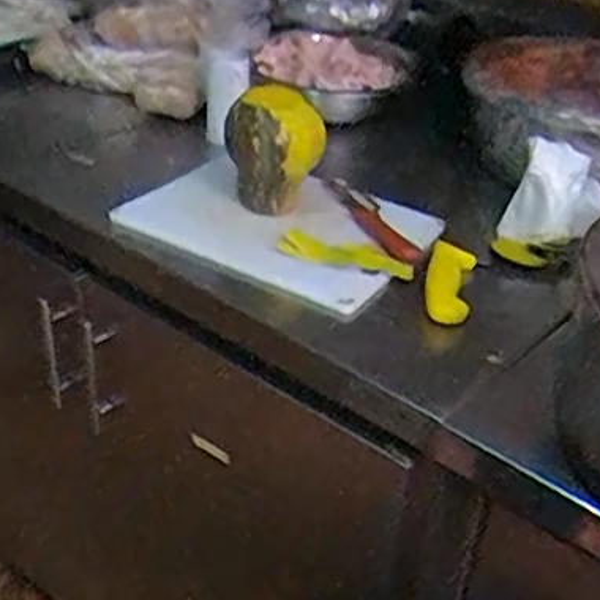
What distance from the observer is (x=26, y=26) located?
115.5cm

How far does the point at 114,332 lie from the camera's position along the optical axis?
0.889 m

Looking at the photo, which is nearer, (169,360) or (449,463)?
(449,463)

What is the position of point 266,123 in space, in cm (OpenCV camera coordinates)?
(-3.1, -15.9, 80.4)

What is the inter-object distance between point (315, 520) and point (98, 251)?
0.337 m

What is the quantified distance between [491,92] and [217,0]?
346 mm

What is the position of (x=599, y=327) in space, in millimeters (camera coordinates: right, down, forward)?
(181, 17, 524)

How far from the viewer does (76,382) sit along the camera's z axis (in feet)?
3.059

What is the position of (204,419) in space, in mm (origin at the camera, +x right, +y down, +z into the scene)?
(-94, 117, 859)

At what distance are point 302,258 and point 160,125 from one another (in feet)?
1.047

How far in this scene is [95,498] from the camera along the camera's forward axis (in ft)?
3.119

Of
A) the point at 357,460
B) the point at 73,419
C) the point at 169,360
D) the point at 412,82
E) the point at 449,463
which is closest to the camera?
the point at 449,463

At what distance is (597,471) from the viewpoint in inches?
22.46

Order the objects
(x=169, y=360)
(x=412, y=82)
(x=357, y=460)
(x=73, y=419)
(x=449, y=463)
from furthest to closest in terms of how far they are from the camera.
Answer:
(x=412, y=82)
(x=73, y=419)
(x=169, y=360)
(x=357, y=460)
(x=449, y=463)

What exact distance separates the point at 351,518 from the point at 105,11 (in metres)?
0.681

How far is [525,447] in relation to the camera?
616 mm

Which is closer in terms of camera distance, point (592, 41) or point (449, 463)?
point (449, 463)

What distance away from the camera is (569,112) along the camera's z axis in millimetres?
911

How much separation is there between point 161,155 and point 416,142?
30.0 cm

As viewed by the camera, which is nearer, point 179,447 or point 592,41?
point 179,447

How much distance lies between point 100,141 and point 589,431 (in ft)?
2.446

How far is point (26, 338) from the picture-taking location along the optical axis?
3.096 feet

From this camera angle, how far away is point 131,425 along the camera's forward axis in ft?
2.992
